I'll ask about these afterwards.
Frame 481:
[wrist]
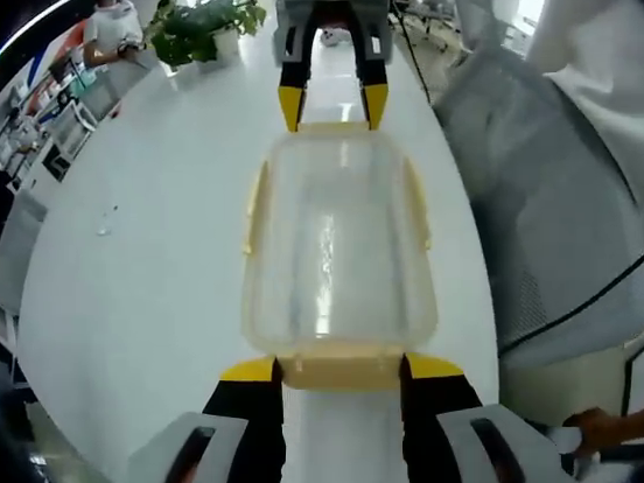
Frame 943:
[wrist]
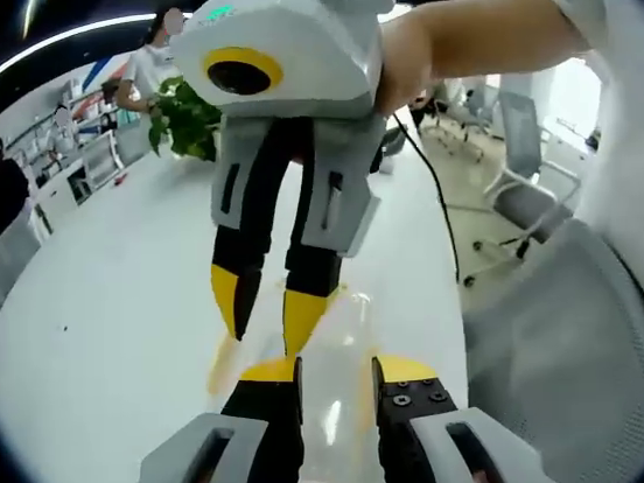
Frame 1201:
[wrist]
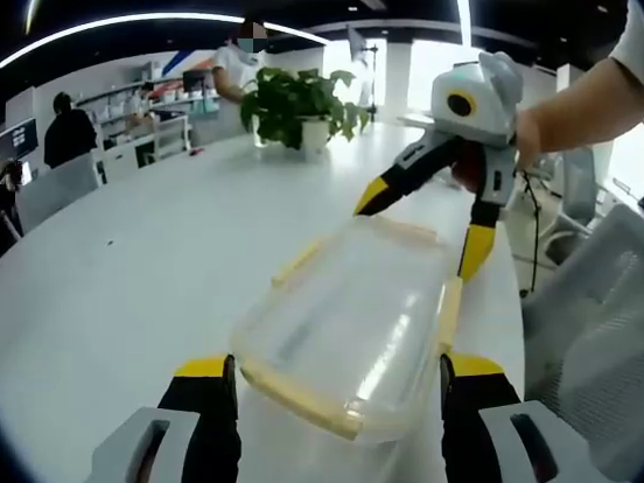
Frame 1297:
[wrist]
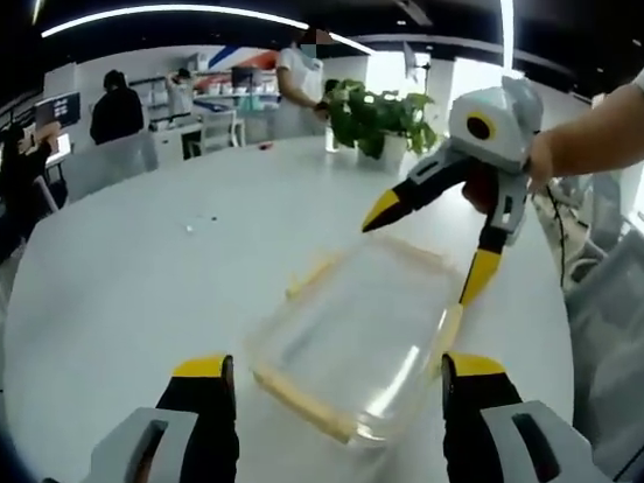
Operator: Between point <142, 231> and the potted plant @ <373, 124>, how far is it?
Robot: ~645 mm
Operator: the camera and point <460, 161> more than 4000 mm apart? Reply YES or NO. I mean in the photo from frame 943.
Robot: NO
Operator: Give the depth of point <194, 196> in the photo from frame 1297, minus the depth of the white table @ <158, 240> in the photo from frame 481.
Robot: 208 mm
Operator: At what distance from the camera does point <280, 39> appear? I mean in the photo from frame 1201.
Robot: ~4231 mm
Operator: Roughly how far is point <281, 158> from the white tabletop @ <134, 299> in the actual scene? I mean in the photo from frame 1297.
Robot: ~680 mm
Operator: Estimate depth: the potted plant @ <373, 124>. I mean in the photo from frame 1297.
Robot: ~654 mm
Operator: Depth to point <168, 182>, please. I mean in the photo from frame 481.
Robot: ~346 mm
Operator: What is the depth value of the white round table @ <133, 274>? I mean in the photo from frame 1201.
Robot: ~256 mm
